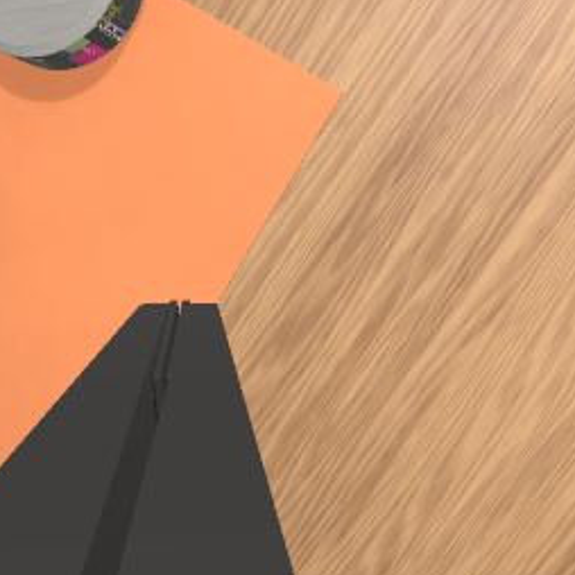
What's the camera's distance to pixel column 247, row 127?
about 35.8 centimetres
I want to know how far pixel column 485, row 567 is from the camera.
about 34.5 centimetres
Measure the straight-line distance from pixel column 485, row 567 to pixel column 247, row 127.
about 22.0 centimetres
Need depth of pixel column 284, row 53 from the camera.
about 35.5 centimetres
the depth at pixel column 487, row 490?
about 34.3 centimetres
